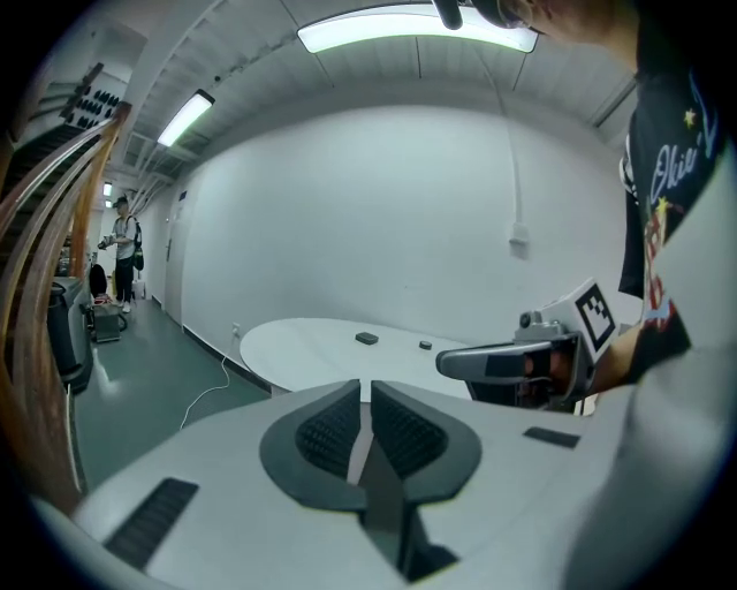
estimated depth of point [394, 322] (cm) ... 89.4
distance camera to point [461, 152] (cm) ... 74.7
additional distance point [511, 272] beyond the table located at [334, 347] (cm) ... 18.8
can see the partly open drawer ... no
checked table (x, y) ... checked table not visible
